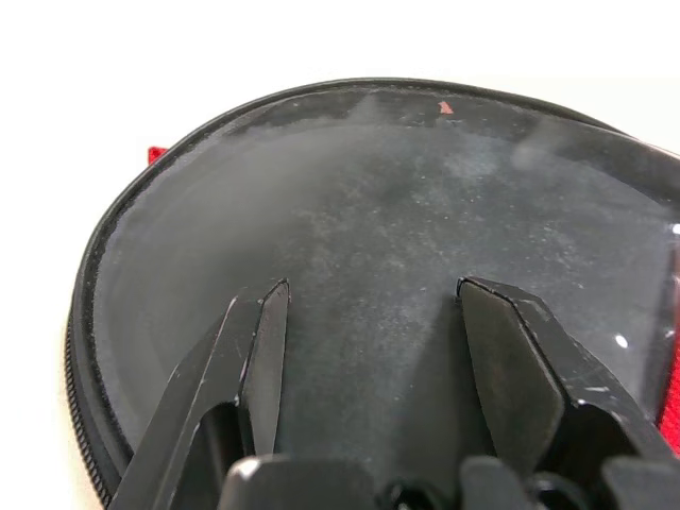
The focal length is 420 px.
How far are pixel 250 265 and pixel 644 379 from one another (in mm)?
103

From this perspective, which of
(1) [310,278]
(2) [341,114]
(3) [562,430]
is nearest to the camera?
(3) [562,430]

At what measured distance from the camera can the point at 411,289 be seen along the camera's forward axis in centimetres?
11.5

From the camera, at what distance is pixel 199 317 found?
0.352 ft

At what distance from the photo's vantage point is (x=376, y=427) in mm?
91

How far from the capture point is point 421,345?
4.04 inches

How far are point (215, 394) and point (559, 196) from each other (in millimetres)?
125

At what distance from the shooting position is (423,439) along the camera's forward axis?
8.9 centimetres

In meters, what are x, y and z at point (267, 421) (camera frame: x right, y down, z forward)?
(-0.013, 0.029, 0.075)

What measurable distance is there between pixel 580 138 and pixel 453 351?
103 mm

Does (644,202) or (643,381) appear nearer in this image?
(643,381)

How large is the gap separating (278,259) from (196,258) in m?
0.02

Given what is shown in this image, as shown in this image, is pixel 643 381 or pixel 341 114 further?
pixel 341 114

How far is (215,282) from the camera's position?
11.6cm

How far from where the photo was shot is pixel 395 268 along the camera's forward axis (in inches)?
4.71

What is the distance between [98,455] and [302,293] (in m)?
0.06

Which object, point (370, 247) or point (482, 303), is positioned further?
point (370, 247)

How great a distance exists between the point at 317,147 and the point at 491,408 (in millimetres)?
109

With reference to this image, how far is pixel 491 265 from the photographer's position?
0.12m

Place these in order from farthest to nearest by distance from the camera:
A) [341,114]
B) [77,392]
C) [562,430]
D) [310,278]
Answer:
[341,114] > [310,278] > [77,392] > [562,430]

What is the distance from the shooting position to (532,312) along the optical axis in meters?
0.08

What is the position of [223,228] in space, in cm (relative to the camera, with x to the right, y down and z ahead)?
(-3.5, -0.9, 13.0)

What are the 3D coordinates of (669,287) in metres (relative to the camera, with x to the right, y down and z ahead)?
(0.090, 0.008, 0.111)
